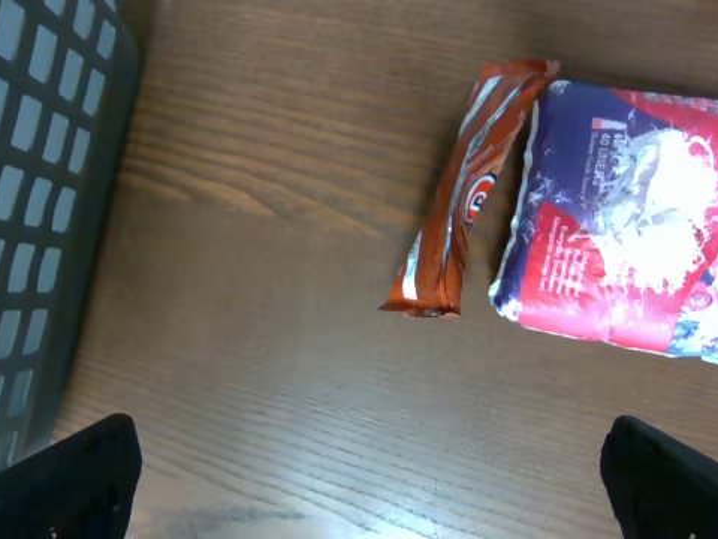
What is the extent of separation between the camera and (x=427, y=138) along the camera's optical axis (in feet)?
1.05

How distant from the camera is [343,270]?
32.0cm

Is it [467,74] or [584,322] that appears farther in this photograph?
[467,74]

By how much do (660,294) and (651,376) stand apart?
0.08 m

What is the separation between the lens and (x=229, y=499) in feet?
1.04

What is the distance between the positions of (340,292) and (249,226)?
3.05 inches

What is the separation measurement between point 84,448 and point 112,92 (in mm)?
302

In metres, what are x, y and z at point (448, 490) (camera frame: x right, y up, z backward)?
(0.055, -0.136, -0.297)

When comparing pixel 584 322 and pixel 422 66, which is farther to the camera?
pixel 422 66

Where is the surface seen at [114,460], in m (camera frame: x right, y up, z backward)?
(-0.046, -0.036, -0.091)

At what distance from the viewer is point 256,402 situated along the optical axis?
320mm

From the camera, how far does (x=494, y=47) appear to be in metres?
0.32

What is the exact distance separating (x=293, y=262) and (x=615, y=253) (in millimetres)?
192

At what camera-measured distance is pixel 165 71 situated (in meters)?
0.35

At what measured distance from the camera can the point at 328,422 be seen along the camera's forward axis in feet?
1.02

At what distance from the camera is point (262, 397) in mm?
320

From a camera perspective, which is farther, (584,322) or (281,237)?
(281,237)

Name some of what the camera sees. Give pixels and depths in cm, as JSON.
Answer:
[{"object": "orange candy bar", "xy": [470, 186], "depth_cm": 28.7}]
